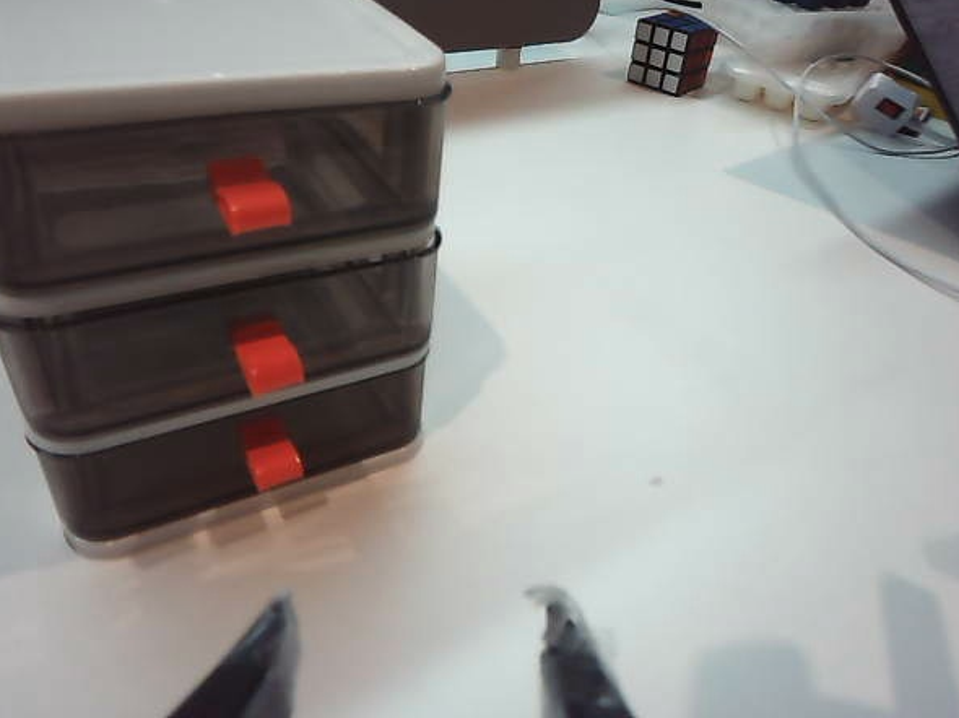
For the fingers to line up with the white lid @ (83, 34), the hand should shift 11.0 cm left.
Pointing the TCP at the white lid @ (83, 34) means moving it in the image up.
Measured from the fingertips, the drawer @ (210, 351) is 16.4 cm away.
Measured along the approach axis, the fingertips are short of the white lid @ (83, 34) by 16.1 cm.
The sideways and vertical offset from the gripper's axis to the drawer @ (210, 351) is 8.2 cm left and 4.1 cm down.
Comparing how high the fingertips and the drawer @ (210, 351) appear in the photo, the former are lower.
